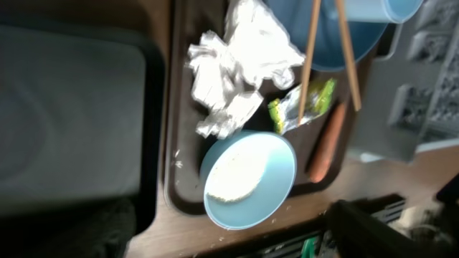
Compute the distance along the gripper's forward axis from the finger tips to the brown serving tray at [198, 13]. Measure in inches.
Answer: 7.2 inches
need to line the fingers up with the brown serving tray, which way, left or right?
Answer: left
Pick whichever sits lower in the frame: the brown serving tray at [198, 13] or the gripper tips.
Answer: the gripper tips
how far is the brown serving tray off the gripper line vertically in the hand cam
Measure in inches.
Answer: up: 2.9 inches
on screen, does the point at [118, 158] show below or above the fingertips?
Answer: above
